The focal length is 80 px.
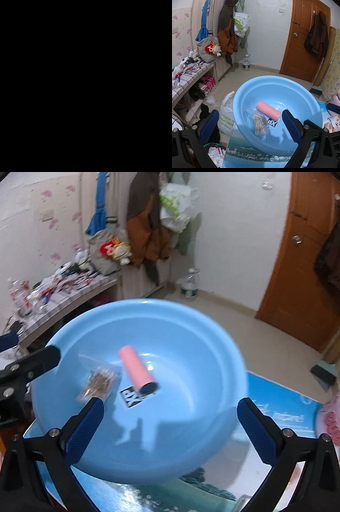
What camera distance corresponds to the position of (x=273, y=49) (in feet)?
4.560

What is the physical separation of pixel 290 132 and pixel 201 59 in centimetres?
107.1

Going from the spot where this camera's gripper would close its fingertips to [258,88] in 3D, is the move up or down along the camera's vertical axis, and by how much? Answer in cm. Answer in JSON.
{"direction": "up", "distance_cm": 2.5}

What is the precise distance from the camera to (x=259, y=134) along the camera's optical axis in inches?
6.63

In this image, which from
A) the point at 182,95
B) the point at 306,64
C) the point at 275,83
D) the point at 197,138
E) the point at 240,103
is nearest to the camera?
the point at 197,138

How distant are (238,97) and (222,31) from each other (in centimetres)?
86.9

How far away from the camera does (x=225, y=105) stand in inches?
22.49

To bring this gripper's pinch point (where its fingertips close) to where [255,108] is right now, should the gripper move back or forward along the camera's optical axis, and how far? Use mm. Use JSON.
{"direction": "forward", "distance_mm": 123}

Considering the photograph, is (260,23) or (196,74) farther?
(260,23)

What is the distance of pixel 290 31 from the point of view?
3.593 feet

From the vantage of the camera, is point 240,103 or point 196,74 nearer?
point 240,103

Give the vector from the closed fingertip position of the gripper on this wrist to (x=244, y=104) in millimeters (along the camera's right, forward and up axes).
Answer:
(-22, 73, -13)

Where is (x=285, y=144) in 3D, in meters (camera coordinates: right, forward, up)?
(0.087, 0.164, -0.168)

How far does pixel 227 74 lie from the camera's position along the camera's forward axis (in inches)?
54.49

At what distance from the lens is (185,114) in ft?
1.917

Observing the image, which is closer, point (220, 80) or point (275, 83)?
point (275, 83)

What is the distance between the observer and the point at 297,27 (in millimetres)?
1013

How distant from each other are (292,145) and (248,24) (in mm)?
1236

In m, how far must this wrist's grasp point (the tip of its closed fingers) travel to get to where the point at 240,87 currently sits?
0.093

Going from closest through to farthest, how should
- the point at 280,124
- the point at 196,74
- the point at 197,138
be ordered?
the point at 197,138
the point at 280,124
the point at 196,74

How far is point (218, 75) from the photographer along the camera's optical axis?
3.578 ft

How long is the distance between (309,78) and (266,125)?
1.873 metres

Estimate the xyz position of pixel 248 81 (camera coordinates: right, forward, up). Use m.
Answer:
(-0.021, 0.236, 0.006)

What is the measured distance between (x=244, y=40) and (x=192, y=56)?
2.668 ft

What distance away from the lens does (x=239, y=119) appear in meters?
0.136

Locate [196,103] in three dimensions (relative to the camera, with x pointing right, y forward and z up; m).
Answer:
(-0.708, 0.743, -0.224)

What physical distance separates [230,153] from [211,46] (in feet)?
2.926
